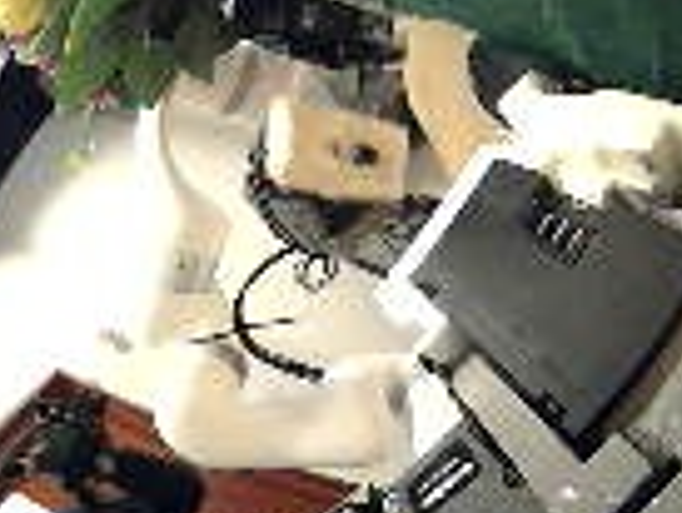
Prompt: Checking: how far is the spot at (355, 291) from my camera right now?
Response: 7.5 ft or so.

Prompt: What distance separates the spot at (32, 221) from the camera?
Response: That's 7.2 ft.

Prompt: What is the distance between the camera and the spot at (316, 455)?
Response: About 1.4 ft from the camera.

Prompt: Who's closer to the camera, the spot at (375, 336) or the spot at (271, 500)?
Response: Looks like the spot at (271, 500).

Prompt: What's the distance from my viewpoint to the spot at (316, 331)?
Response: 6.9 ft or so.

Prompt: What distance is the spot at (22, 281) from the camera at?
Response: 6.2 ft.

